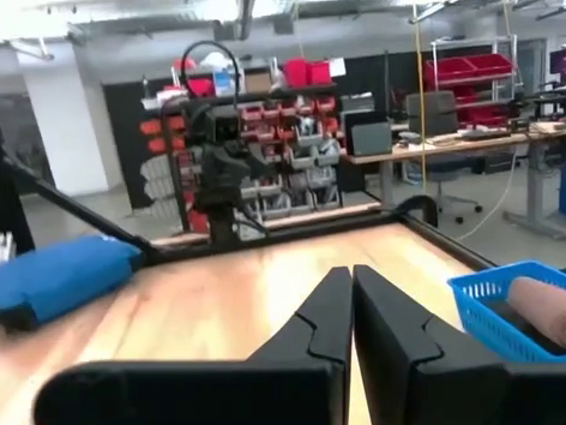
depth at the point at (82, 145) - 5.15 metres
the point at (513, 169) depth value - 4.23 metres
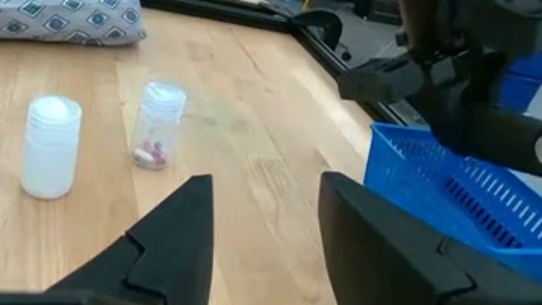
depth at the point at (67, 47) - 0.50 metres
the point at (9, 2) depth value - 0.43 metres
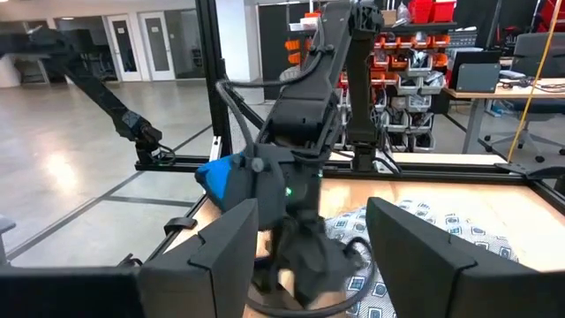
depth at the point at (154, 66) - 5.44 metres
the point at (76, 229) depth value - 2.01 metres
